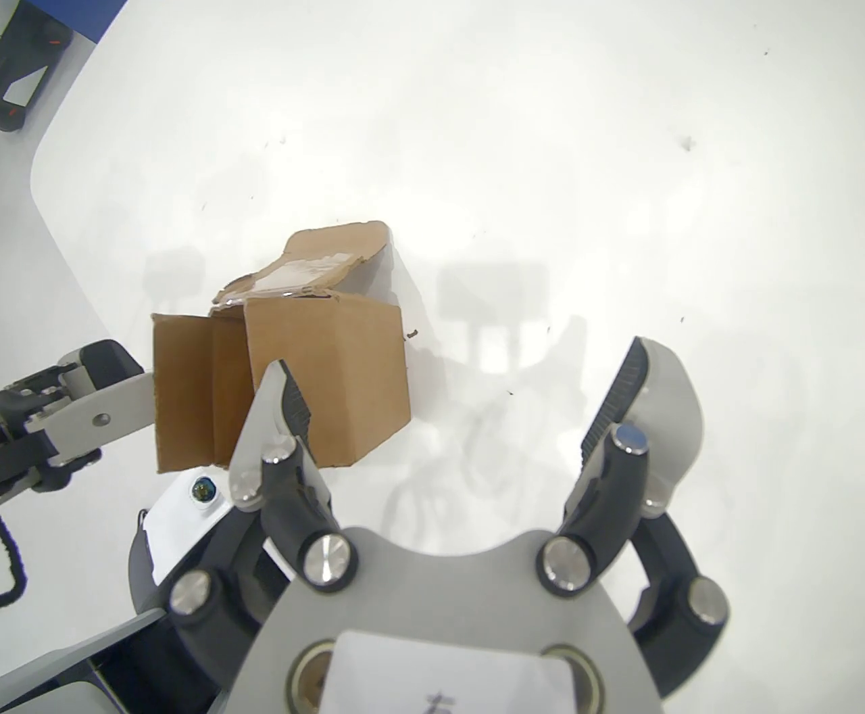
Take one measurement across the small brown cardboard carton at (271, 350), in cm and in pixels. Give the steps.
True size ~ 13.7 cm
Opposite edges: (153, 361), (402, 339)
Apparent size = sqrt((402 - 153)**2 + (361 - 339)**2) = 250 px
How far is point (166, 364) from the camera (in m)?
0.158
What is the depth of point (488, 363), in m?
0.214
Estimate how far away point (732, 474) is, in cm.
18.6
